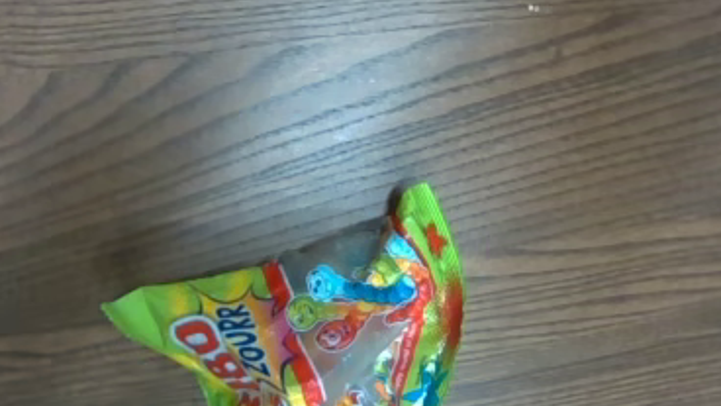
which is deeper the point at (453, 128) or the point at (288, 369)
the point at (453, 128)

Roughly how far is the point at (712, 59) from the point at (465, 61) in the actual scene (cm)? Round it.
about 15 cm

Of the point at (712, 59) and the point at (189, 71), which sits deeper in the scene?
the point at (712, 59)

